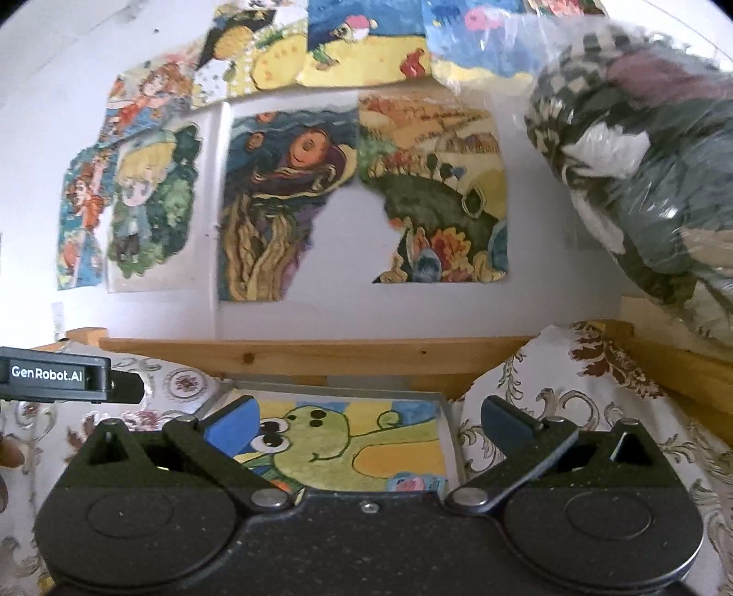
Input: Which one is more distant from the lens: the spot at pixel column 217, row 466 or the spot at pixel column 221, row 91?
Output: spot at pixel column 221, row 91
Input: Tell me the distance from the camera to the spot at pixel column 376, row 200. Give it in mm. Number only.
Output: 579
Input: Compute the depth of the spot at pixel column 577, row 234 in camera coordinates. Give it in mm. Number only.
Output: 559
